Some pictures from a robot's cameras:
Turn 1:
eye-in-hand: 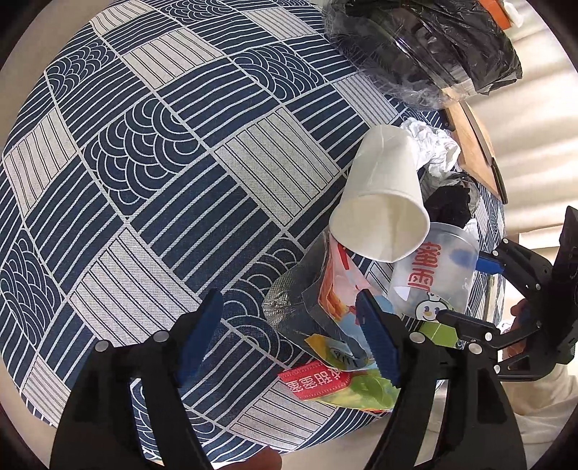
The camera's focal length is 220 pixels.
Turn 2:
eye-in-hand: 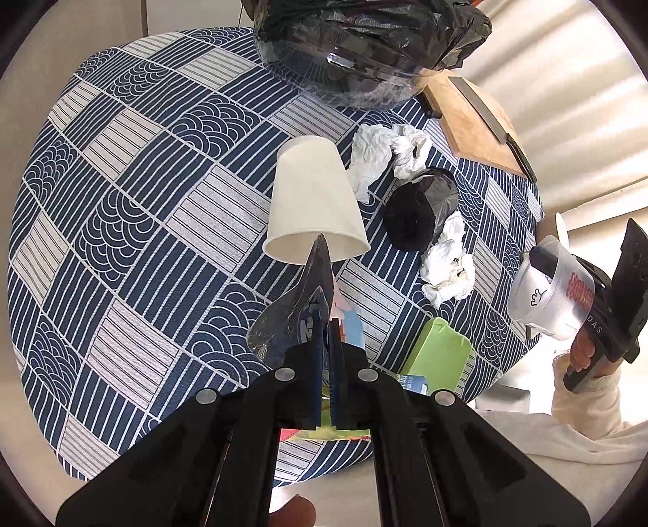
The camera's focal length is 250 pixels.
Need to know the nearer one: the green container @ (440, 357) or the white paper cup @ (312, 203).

It looks like the white paper cup is nearer.

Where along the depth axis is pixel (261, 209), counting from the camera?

Roughly 20.8 centimetres from the viewpoint.

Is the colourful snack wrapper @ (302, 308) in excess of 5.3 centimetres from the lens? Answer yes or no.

yes

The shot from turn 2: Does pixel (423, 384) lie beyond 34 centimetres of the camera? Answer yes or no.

no

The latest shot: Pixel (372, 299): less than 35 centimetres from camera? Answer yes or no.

yes

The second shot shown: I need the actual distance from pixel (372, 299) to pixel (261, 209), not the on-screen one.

13.0 centimetres

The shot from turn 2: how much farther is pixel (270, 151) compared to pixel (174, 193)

3.7 centimetres more distance.

